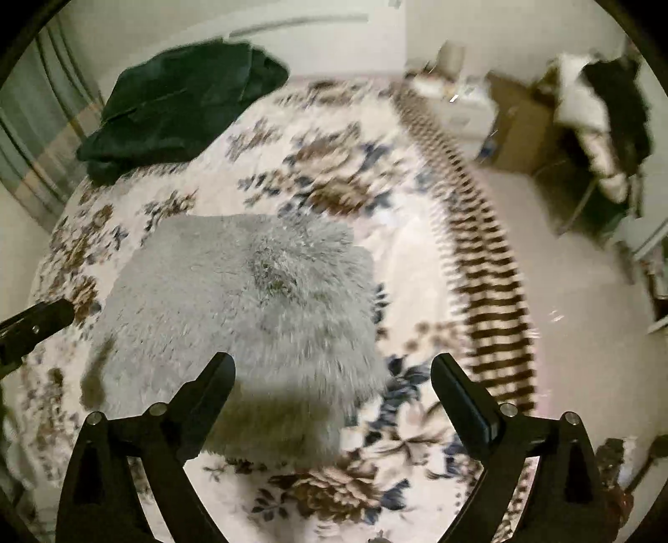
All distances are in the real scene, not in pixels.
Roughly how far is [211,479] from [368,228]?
651 millimetres

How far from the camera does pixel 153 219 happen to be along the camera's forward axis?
2.076 feet

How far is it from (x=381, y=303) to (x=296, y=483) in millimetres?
388

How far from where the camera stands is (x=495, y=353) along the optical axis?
1.363ft

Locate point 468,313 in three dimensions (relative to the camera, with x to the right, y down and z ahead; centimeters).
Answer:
(26.9, 5.9, 45.6)

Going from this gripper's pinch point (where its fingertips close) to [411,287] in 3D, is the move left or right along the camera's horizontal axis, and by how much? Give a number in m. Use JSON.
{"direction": "right", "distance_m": 0.154}

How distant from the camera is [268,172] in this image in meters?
0.669

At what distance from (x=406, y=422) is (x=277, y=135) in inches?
35.06

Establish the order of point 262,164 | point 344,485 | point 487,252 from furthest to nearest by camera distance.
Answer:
point 262,164 > point 487,252 > point 344,485

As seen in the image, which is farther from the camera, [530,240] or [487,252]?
[530,240]

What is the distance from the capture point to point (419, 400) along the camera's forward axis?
415 mm

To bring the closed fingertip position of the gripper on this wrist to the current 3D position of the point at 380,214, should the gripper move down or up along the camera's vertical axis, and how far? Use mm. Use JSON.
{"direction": "up", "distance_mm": 197}

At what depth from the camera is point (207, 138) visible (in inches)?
27.14

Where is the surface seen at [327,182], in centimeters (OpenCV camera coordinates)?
(-1.4, -26.2, 63.5)

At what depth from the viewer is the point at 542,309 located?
0.928 m

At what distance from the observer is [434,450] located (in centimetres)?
37.3

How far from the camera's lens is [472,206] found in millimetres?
560

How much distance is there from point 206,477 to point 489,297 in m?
0.698

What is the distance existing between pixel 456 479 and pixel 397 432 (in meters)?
0.173

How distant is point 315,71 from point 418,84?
516 mm

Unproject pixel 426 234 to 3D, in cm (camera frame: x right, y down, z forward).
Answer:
(20.8, -10.8, 54.0)

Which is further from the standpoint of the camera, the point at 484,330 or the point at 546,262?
the point at 546,262

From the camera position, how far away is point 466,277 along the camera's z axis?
0.485m

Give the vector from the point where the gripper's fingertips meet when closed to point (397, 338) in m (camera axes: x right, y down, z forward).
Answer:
(0.117, 0.064, 0.324)

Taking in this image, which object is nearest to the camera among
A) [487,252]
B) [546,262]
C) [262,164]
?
[487,252]

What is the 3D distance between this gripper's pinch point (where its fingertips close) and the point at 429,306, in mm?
389

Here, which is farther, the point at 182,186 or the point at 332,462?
the point at 182,186
